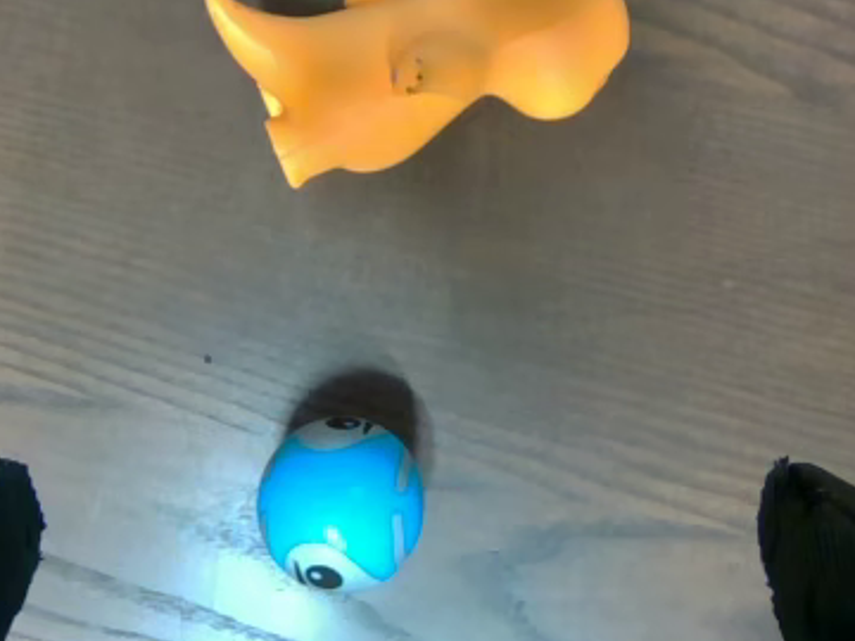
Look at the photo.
Taking the blue ball as reference, the yellow toy appears on the right side in the photo.
Vertical direction in the photo, the yellow toy to the blue ball: down.
